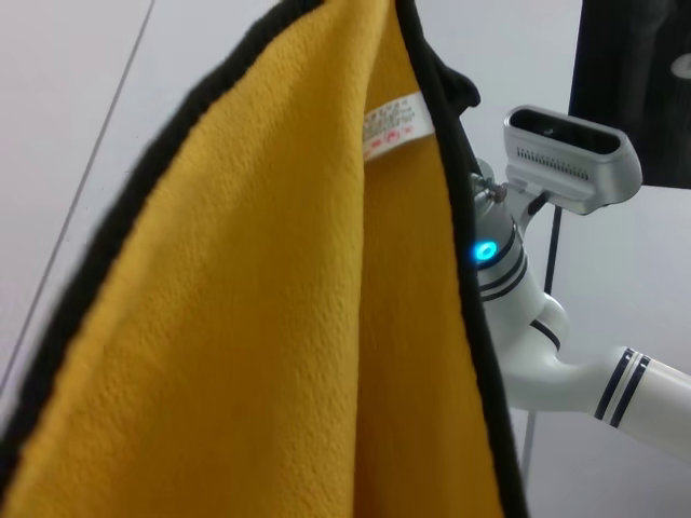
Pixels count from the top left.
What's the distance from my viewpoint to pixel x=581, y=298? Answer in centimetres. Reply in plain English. Approximately 137.9cm.
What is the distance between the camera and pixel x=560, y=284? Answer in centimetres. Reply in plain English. The camera is 140.3cm from pixel x=560, y=284.
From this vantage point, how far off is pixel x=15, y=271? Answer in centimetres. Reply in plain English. That's 52.7cm.
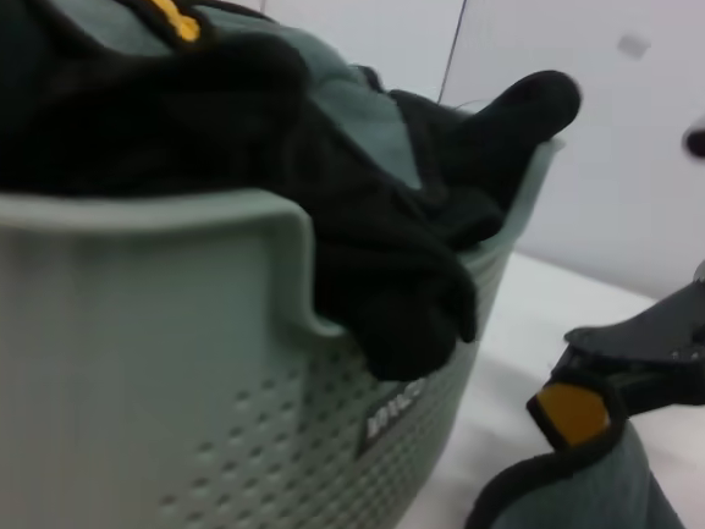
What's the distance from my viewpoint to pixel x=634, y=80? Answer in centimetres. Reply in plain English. Approximately 79.1cm.
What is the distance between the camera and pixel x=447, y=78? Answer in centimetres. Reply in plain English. The camera is 85.6cm from pixel x=447, y=78.
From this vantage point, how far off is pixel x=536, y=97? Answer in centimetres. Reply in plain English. That's 33.7cm.
